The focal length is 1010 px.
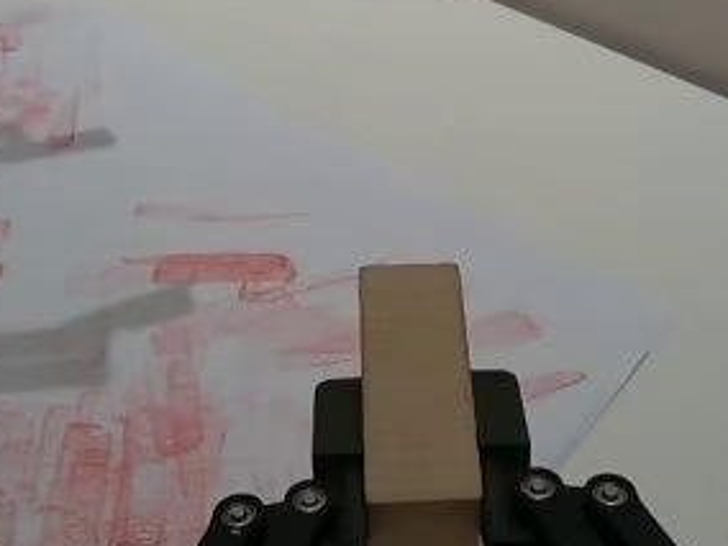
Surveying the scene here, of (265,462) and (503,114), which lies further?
(503,114)

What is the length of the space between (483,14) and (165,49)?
5.27 inches

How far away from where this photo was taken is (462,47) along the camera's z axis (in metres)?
0.395

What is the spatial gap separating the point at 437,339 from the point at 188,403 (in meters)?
0.115

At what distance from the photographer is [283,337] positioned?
279mm

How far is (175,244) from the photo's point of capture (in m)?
0.302

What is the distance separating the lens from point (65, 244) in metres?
0.299

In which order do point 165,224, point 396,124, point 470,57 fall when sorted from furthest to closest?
point 470,57 > point 396,124 > point 165,224

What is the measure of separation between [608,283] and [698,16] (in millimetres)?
147

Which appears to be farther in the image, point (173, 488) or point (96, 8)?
point (96, 8)

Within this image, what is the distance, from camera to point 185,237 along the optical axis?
30.5 centimetres

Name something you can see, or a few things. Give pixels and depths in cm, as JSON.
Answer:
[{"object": "sheet", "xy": [60, 301], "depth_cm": 28.4}, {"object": "block", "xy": [413, 411], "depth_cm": 15.8}]

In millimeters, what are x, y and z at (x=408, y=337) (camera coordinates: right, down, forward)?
(7, 10, 164)

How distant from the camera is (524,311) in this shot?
0.292 meters

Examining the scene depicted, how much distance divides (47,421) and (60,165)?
101 mm

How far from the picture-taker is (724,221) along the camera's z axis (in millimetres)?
326

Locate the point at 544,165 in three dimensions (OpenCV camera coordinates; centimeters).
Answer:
(6.2, -3.7, 34.2)

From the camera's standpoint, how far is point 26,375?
265 mm
